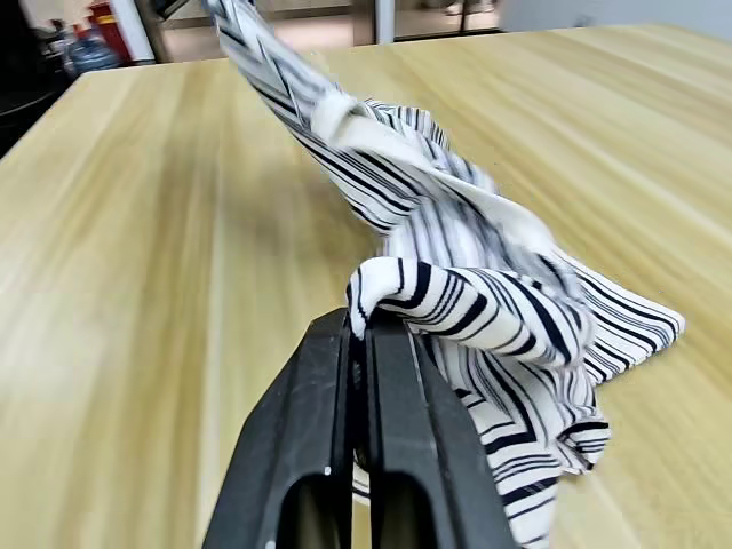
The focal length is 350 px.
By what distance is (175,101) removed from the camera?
0.487m

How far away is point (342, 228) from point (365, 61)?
0.481 metres

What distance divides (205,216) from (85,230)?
0.311 ft

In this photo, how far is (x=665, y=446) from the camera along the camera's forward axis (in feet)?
0.524

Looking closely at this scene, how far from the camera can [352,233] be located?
273 millimetres

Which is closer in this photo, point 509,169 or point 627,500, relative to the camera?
point 627,500

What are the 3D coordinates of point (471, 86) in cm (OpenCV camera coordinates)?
(15.6, -30.2, 50.3)

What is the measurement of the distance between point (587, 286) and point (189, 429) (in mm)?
242

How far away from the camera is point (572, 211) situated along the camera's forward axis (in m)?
0.289

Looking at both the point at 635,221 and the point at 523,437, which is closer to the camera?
the point at 523,437

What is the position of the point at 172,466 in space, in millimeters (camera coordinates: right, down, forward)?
(-87, 77, 157)

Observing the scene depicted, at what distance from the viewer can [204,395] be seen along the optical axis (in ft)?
0.592

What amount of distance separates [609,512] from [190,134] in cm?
49.2

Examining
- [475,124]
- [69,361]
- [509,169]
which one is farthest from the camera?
[475,124]

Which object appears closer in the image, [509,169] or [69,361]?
[69,361]

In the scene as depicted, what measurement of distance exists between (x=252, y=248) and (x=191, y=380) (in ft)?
0.363

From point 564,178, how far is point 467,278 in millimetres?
301

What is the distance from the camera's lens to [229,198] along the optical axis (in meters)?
0.312

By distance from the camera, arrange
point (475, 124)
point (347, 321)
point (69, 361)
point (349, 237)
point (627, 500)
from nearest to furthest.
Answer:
point (347, 321), point (627, 500), point (69, 361), point (349, 237), point (475, 124)

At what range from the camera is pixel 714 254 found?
0.248 meters

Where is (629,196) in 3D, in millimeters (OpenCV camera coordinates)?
(230, -86, 301)

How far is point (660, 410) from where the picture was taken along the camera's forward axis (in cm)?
17.2

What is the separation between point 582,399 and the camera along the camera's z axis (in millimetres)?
156
